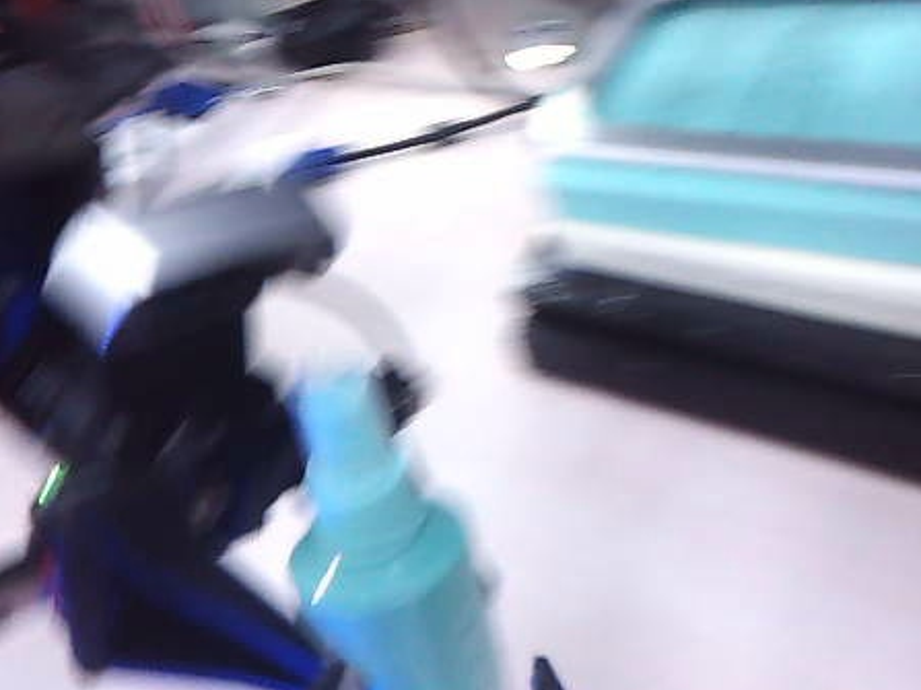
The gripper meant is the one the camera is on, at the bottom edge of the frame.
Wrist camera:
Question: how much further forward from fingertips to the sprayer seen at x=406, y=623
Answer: 9.0 centimetres

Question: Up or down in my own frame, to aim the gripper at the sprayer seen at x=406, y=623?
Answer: down

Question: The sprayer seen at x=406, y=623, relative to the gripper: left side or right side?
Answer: left

